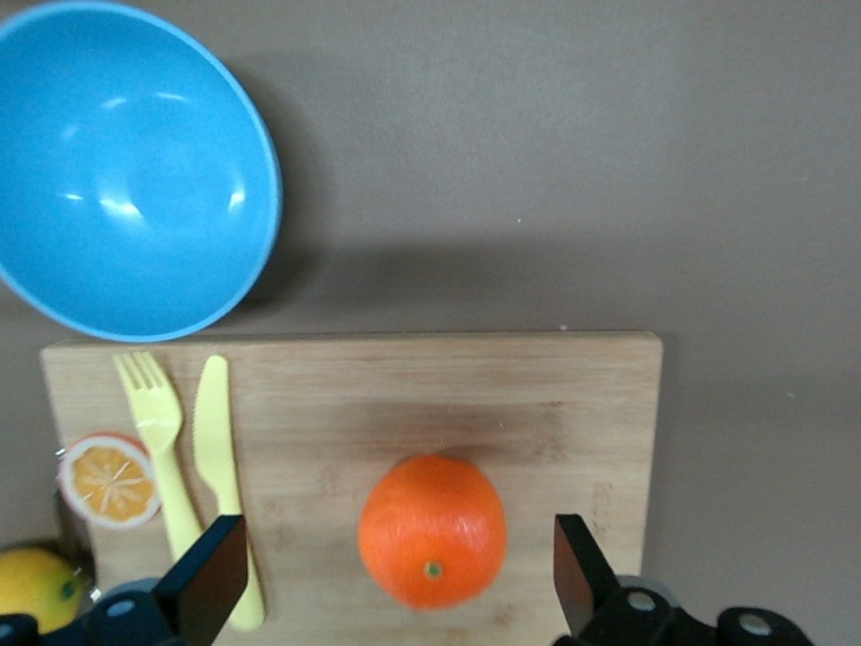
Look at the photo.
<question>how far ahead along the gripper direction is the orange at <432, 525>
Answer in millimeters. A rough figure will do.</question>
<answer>Roughly 71 millimetres</answer>
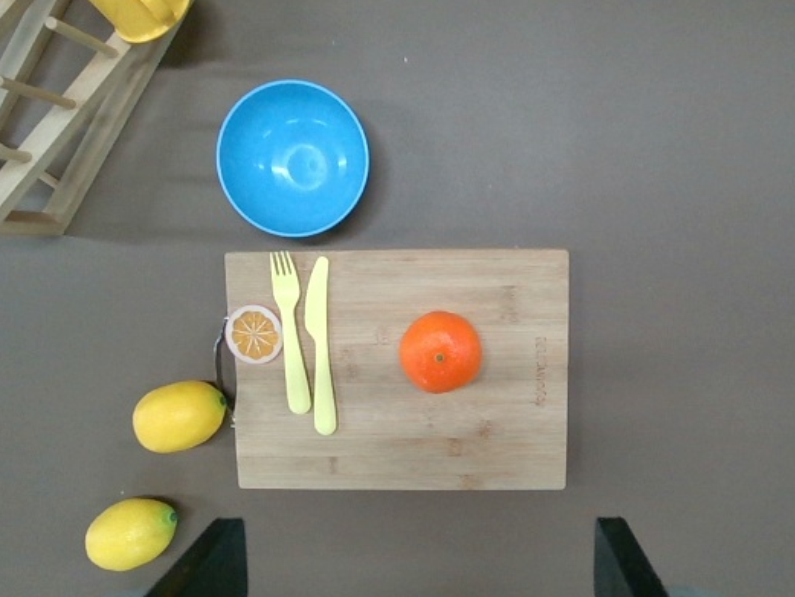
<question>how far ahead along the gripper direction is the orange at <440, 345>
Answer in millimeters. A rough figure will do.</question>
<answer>Roughly 349 millimetres</answer>
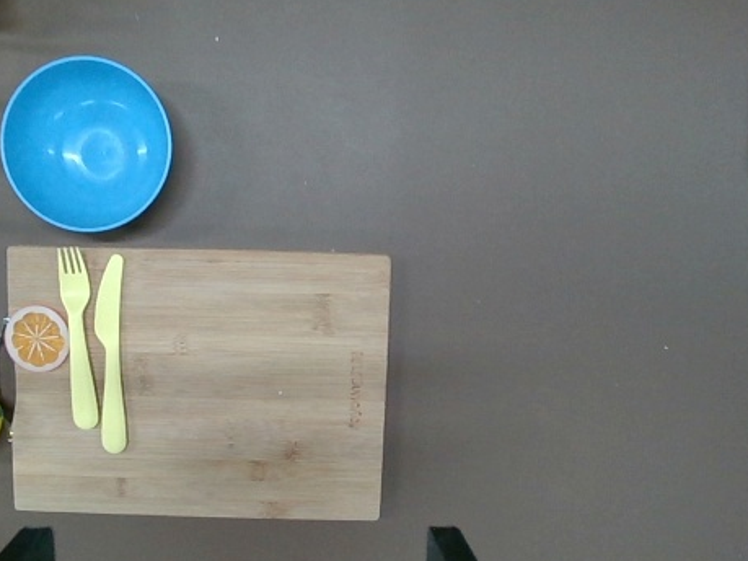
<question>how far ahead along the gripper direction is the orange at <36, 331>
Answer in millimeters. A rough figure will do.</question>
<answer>Roughly 379 millimetres</answer>
